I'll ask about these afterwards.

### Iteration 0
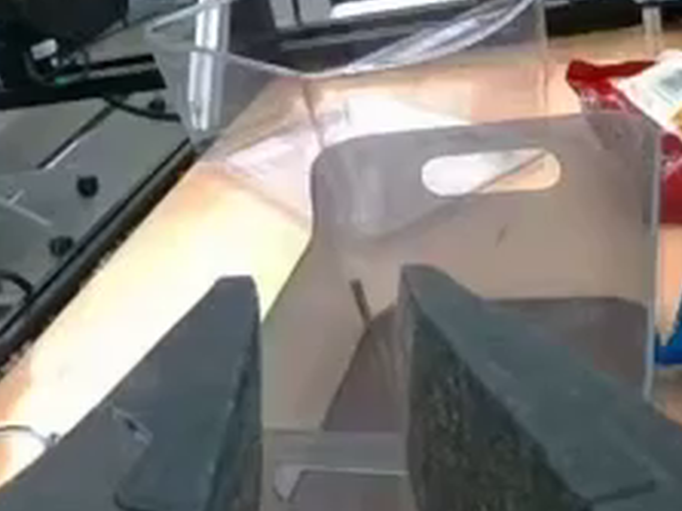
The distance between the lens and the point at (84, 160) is 3066 mm.
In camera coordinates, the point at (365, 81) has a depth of 467 mm.
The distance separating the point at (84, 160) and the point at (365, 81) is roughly 2735 mm.
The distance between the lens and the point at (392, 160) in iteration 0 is 451 mm.
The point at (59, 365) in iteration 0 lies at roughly 488 mm from the camera.

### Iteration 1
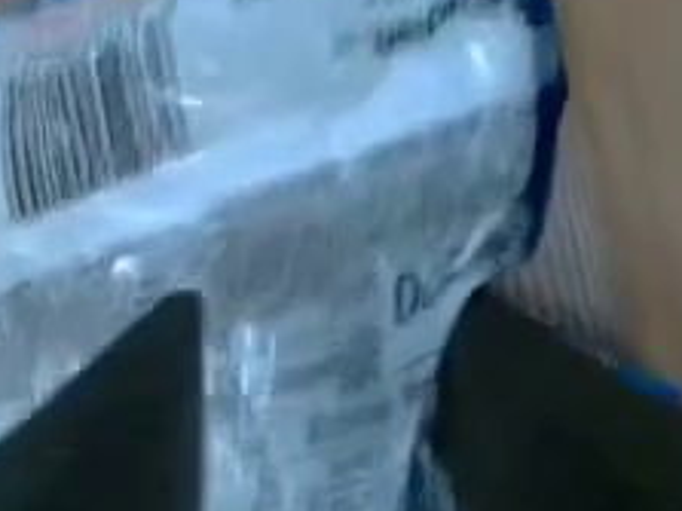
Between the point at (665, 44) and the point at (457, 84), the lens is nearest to the point at (457, 84).
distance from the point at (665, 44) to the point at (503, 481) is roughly 123 mm

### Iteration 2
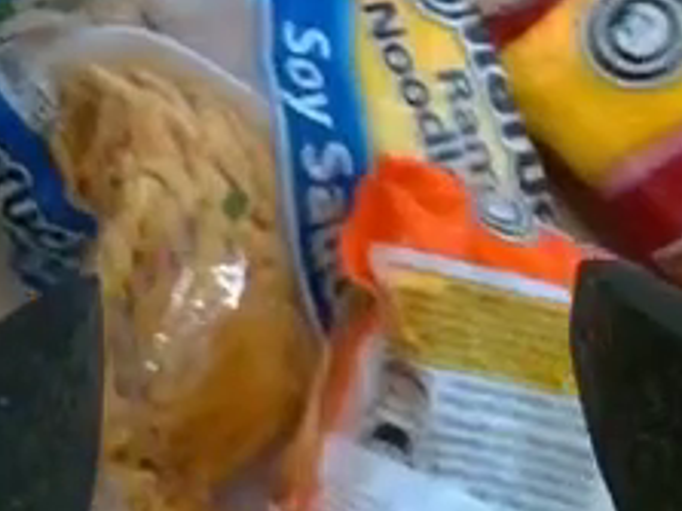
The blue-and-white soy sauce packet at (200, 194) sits 154 mm from the camera.
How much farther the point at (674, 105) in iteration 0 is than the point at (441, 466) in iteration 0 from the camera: 393 mm.

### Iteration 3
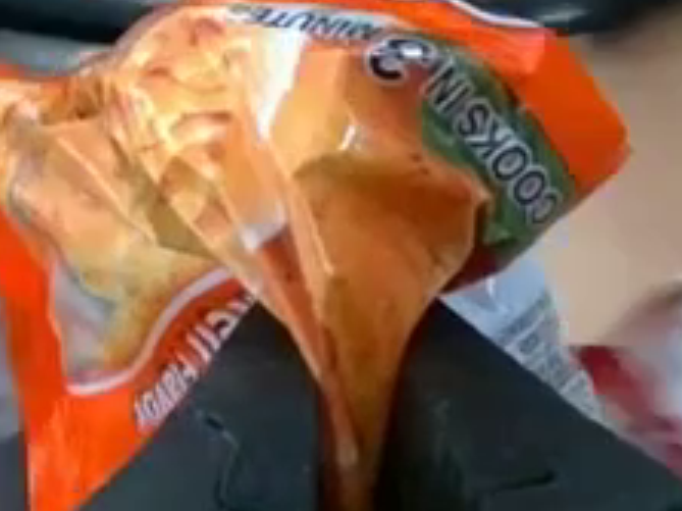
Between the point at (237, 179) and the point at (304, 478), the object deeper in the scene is the point at (237, 179).
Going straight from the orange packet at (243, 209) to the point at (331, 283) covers 14 mm.

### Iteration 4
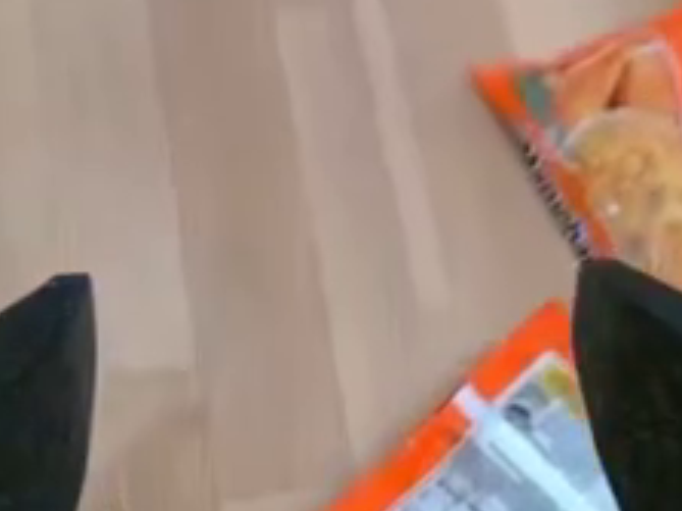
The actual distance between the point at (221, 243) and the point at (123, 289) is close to 38 mm.

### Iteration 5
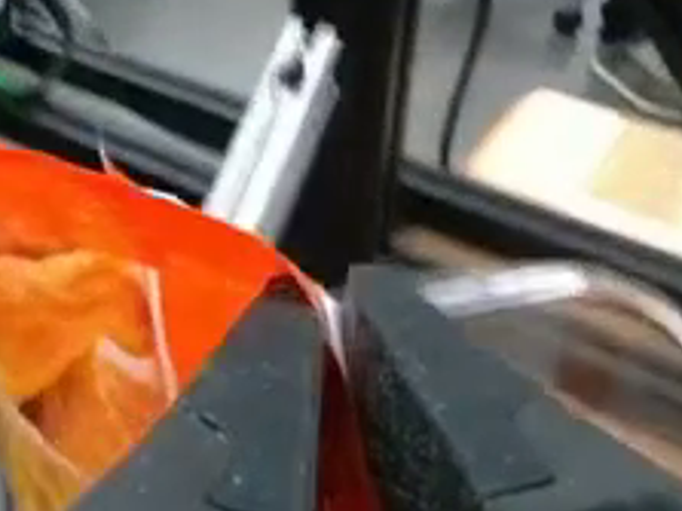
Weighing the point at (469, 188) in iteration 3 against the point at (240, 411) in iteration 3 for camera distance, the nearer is the point at (240, 411) in iteration 3.
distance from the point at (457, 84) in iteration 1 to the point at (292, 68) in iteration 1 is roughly 18 mm
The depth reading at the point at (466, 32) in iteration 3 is 107 mm.
